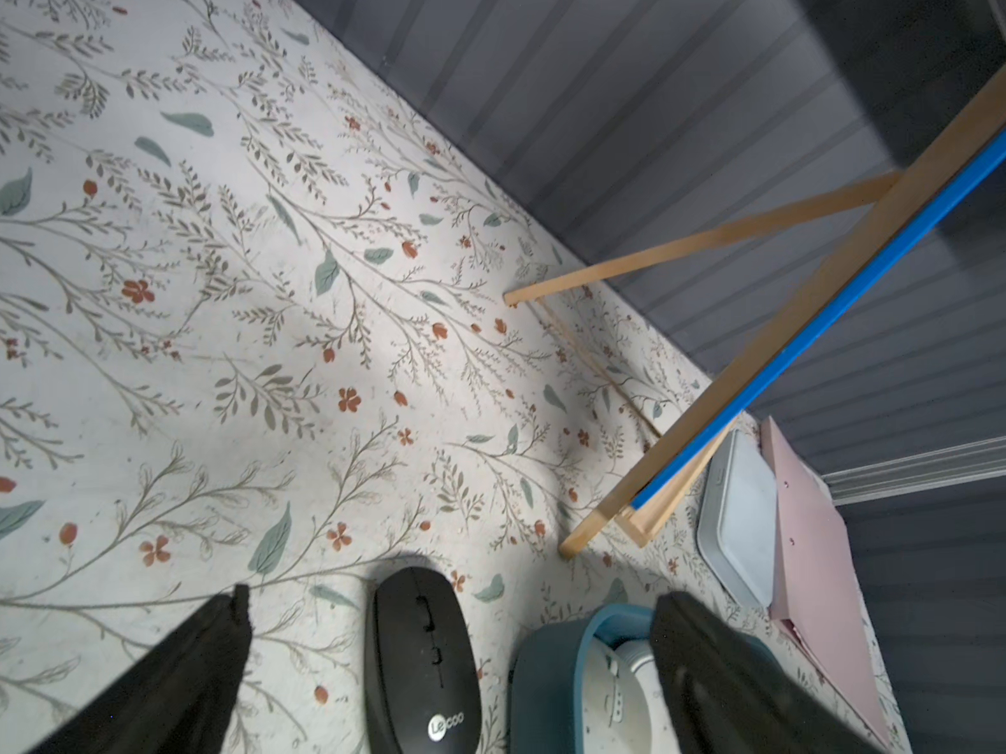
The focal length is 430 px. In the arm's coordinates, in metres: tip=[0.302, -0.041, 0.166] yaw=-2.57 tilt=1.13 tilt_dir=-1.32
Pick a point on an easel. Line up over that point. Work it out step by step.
Easel: pixel (914, 198)
Where the gripper would land: (266, 639)
Error right in the image ≈ 0.149 m
Error up in the image ≈ 0.131 m
Image right, in the arm's axes = (cos(yaw), sin(yaw)) = (cos(-2.57), sin(-2.57)) = (-0.841, -0.541)
Image up, in the arm's axes = (-sin(yaw), cos(yaw)) = (0.541, -0.841)
Move = error right × image right + error up × image up = 0.149 × (-0.841, -0.541) + 0.131 × (0.541, -0.841) = (-0.054, -0.191) m
Target = tip + move = (0.302, -0.041) + (-0.054, -0.191) = (0.248, -0.232) m
Distance to move = √((-0.054)² + (-0.191)²) = 0.198 m
Already lined up (within 0.02 m)? 0.198 ≥ 0.02, so no
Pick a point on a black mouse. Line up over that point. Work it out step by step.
Black mouse: pixel (422, 683)
Where the gripper would land: (266, 639)
Error right in the image ≈ 0.071 m
Error up in the image ≈ -0.017 m
Image right, in the arm's axes = (cos(yaw), sin(yaw)) = (cos(-2.57), sin(-2.57)) = (-0.841, -0.541)
Image up, in the arm's axes = (-sin(yaw), cos(yaw)) = (0.541, -0.841)
Move = error right × image right + error up × image up = 0.071 × (-0.841, -0.541) + (-0.017) × (0.541, -0.841) = (-0.069, -0.024) m
Target = tip + move = (0.302, -0.041) + (-0.069, -0.024) = (0.233, -0.065) m
Distance to move = √((-0.069)² + (-0.024)²) = 0.073 m
Already lined up (within 0.02 m)? 0.073 ≥ 0.02, so no
